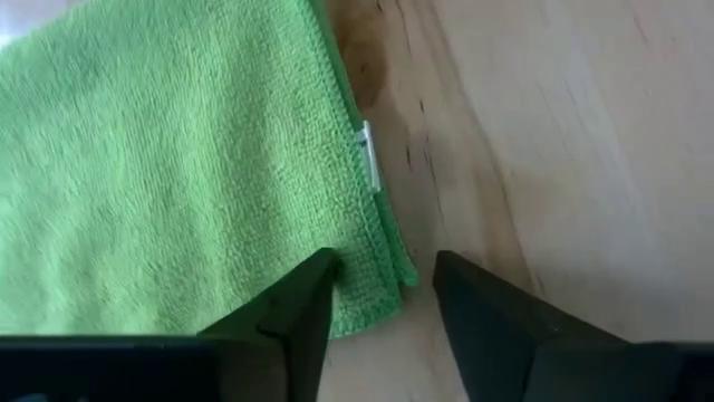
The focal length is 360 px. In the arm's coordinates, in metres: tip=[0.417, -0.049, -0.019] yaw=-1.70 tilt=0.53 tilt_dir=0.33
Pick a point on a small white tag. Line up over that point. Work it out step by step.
Small white tag: pixel (372, 156)
Going straight down, the gripper lands at: (393, 267)
Offset right in the picture ≈ -0.003 m
Offset up in the picture ≈ 0.030 m
Picture right, in the arm's axes = (cos(yaw), sin(yaw)) = (cos(-1.70), sin(-1.70)) = (-0.129, -0.992)
Picture up, in the arm's axes = (-sin(yaw), cos(yaw)) = (0.992, -0.129)
Move = offset right × picture right + offset up × picture up = -0.003 × (-0.129, -0.992) + 0.030 × (0.992, -0.129) = (0.030, -0.001) m
New position = tip + move = (0.417, -0.049) + (0.030, -0.001) = (0.447, -0.050) m
Distance to move = √(0.030² + (-0.001)²) = 0.030 m
Already lined up (within 0.02 m)? 0.030 ≥ 0.02, so no
